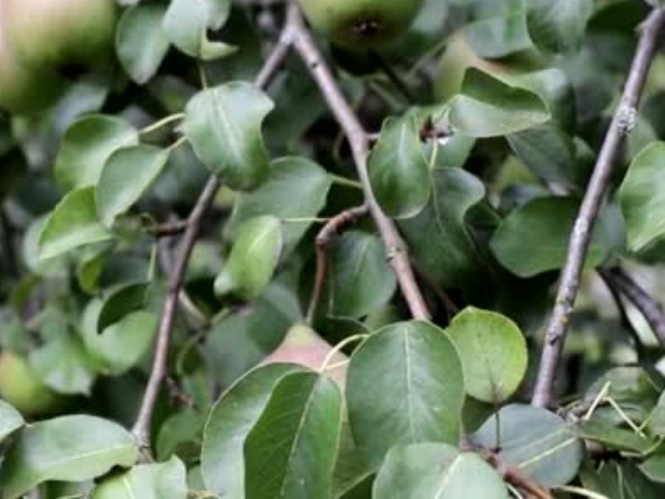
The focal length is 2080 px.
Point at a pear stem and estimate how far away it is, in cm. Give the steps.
Position in the image: (324, 254)
Opposite edges: (305, 322), (349, 208)
Size in the image = √((349 − 305)² + (322 − 208)²) = 122 px
Physical size ≈ 5.8 cm
Distance from the camera = focal length × physical size / size in the image = 2080 × 5.8 / 122 = 98.9 cm
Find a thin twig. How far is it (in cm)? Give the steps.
Position in the image: (181, 271)
Opposite edges: (134, 437), (283, 34)
Size in the image = √((283 − 134)² + (437 − 34)²) = 430 px
Physical size ≈ 21.2 cm
Distance from the camera = focal length × physical size / size in the image = 2080 × 21.2 / 430 = 102.5 cm
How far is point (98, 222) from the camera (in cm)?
104.5
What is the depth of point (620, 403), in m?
0.956
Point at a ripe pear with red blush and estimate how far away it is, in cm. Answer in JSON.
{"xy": [61, 9], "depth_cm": 114.5}
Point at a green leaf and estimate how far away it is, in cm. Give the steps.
Position in the image: (405, 389)
Opposite edges: (374, 464), (430, 325)
Size in the image = √((430 − 374)² + (464 − 325)²) = 150 px
Physical size ≈ 6.2 cm
Distance from the camera = focal length × physical size / size in the image = 2080 × 6.2 / 150 = 86.0 cm
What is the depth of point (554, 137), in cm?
105.6
